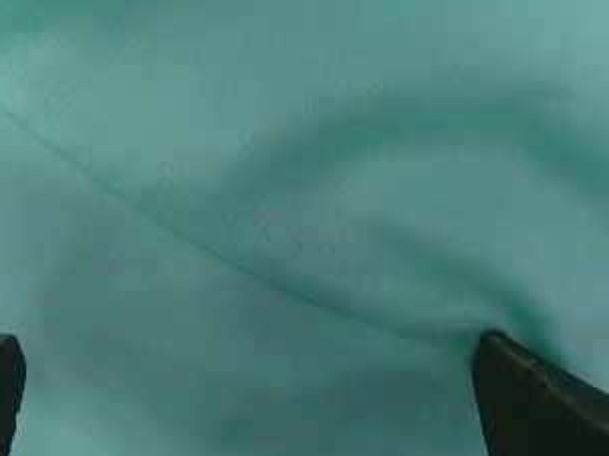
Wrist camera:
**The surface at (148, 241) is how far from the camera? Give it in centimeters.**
15.6 cm

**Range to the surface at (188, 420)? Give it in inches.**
6.5 in

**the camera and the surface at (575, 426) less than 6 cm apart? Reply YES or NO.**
NO

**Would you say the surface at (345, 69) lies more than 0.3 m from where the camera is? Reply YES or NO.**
NO

